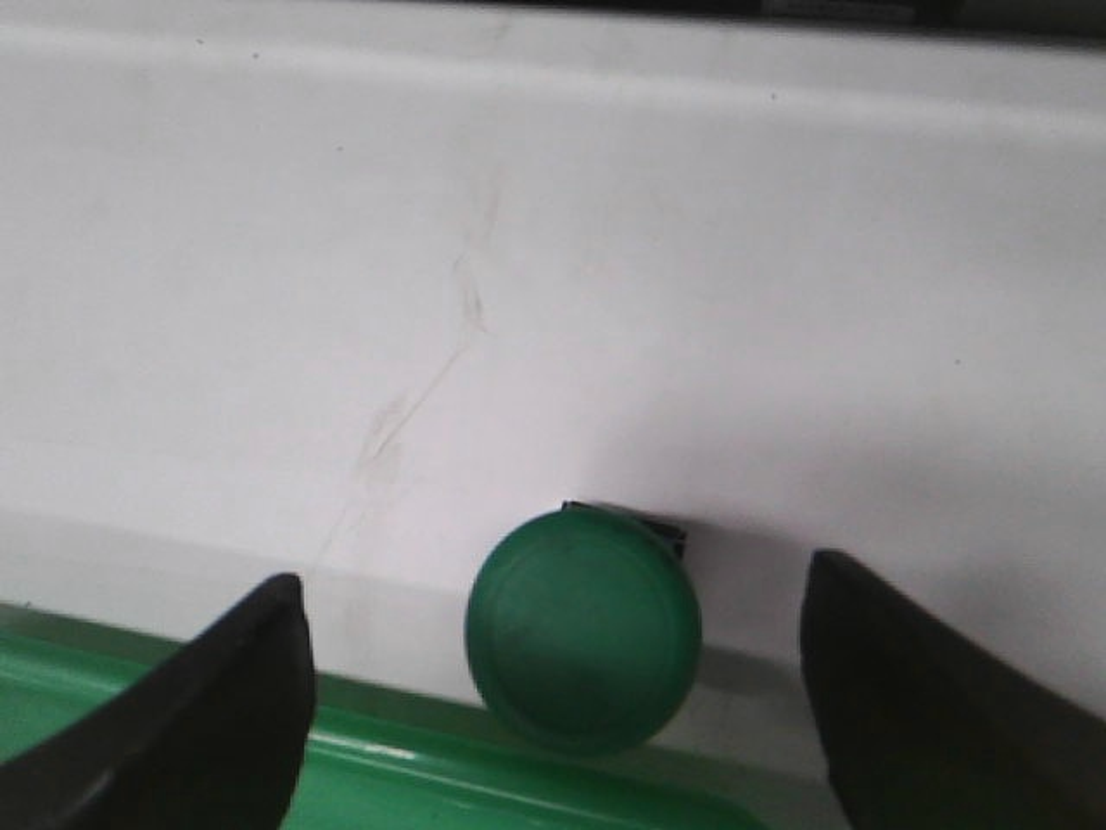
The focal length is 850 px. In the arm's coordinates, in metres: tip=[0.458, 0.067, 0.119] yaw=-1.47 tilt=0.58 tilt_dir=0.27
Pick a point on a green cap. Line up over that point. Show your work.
Green cap: pixel (581, 626)
Spot straight below the gripper: (583, 620)
Gap right in the image ≈ 0.000 m
Gap up in the image ≈ -0.001 m
Image right, in the arm's axes = (cos(yaw), sin(yaw)) = (cos(-1.47), sin(-1.47)) = (0.101, -0.995)
Image up, in the arm's axes = (-sin(yaw), cos(yaw)) = (0.995, 0.101)
Move = gap right * image right + gap up * image up = 0.000 * (0.101, -0.995) + (-0.001) * (0.995, 0.101) = (-0.001, 0.000) m
Goal = tip + move = (0.458, 0.067) + (-0.001, 0.000) = (0.457, 0.067) m
Length of the move = sqrt((-0.001)^2 + 0.000^2) = 0.001 m
Lined up to begin with (within 0.02 m)? 0.001 < 0.02, so yes
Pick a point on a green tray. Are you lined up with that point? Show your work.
Green tray: pixel (393, 768)
Spot straight below the gripper: (583, 620)
Gap right in the image ≈ -0.047 m
Gap up in the image ≈ -0.032 m
Image right, in the arm's axes = (cos(yaw), sin(yaw)) = (cos(-1.47), sin(-1.47)) = (0.101, -0.995)
Image up, in the arm's axes = (-sin(yaw), cos(yaw)) = (0.995, 0.101)
Move = gap right * image right + gap up * image up = -0.047 * (0.101, -0.995) + (-0.032) * (0.995, 0.101) = (-0.037, 0.044) m
Goal = tip + move = (0.458, 0.067) + (-0.037, 0.044) = (0.421, 0.111) m
Length of the move = sqrt((-0.037)^2 + 0.044^2) = 0.057 m
Lined up (within 0.02 m)? 0.057 >= 0.02, so no
